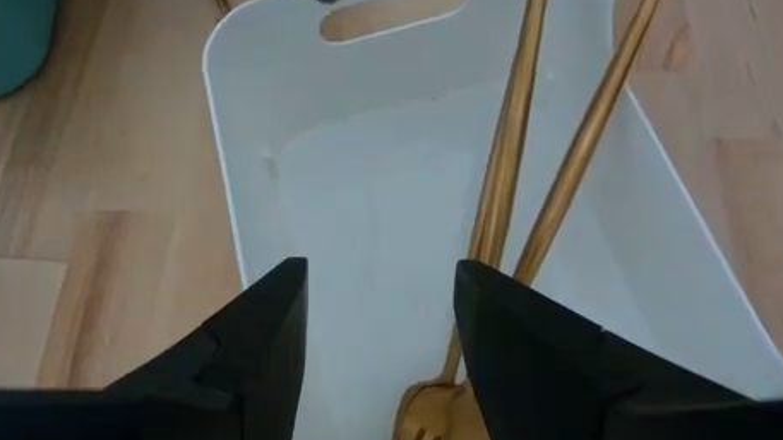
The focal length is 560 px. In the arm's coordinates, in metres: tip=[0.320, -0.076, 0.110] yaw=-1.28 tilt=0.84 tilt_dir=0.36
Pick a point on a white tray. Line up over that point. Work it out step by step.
White tray: at (357, 120)
Spot straight below the gripper: (391, 385)
Error right in the picture ≈ -0.011 m
Error up in the picture ≈ 0.115 m
Picture right, in the arm's axes = (cos(yaw), sin(yaw)) = (cos(-1.28), sin(-1.28)) = (0.287, -0.958)
Picture up, in the arm's axes = (-sin(yaw), cos(yaw)) = (0.958, 0.287)
Move = error right × picture right + error up × picture up = -0.011 × (0.287, -0.958) + 0.115 × (0.958, 0.287) = (0.107, 0.044) m
Target = tip + move = (0.320, -0.076) + (0.107, 0.044) = (0.427, -0.032) m
Distance to move = √(0.107² + 0.044²) = 0.116 m
Already lined up (within 0.02 m)? 0.116 ≥ 0.02, so no
